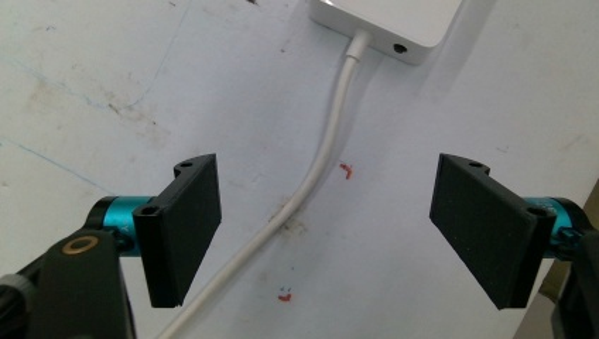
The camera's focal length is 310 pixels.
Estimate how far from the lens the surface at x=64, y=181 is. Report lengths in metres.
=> 0.224 m
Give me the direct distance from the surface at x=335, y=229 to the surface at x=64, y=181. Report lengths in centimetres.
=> 20.1 cm
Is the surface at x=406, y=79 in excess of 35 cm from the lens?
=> no
